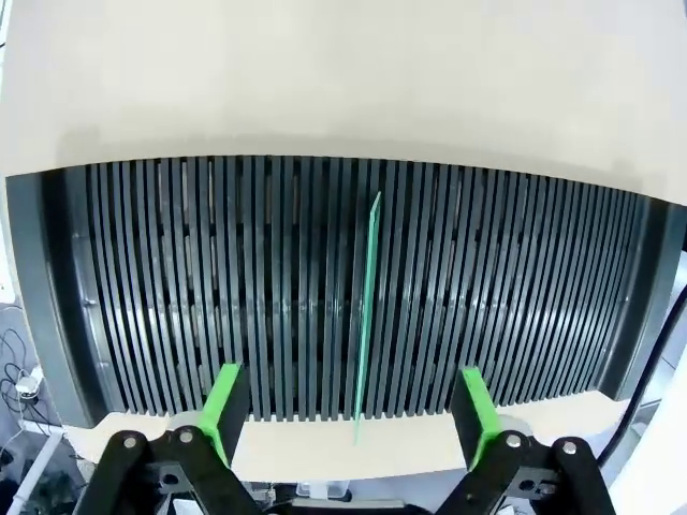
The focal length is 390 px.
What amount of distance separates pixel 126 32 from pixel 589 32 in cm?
33.0

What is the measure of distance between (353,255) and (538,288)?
5.21 inches

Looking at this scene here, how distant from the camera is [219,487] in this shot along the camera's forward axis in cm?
8.0

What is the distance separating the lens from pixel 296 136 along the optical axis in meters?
0.219

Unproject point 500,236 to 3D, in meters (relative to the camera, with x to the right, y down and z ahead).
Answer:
(0.101, -0.020, 0.231)

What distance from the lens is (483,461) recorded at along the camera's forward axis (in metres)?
0.089

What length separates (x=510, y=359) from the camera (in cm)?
25.9

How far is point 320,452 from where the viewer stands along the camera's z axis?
0.960ft

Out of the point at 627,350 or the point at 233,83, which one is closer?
the point at 233,83

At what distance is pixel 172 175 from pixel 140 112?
5.3 centimetres

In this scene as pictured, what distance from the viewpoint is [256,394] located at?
0.243m

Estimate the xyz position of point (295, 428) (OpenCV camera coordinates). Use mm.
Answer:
(-37, 126, 281)

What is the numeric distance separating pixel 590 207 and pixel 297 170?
20.2 centimetres

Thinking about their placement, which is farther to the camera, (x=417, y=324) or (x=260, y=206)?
(x=417, y=324)

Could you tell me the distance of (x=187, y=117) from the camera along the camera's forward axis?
207mm

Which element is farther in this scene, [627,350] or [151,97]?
[627,350]

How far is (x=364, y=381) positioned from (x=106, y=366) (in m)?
0.180

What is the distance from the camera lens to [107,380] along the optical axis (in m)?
0.228

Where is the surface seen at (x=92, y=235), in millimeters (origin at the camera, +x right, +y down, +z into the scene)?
(-154, -20, 201)

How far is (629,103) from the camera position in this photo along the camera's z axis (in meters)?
0.231

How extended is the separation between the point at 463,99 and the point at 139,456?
248 mm
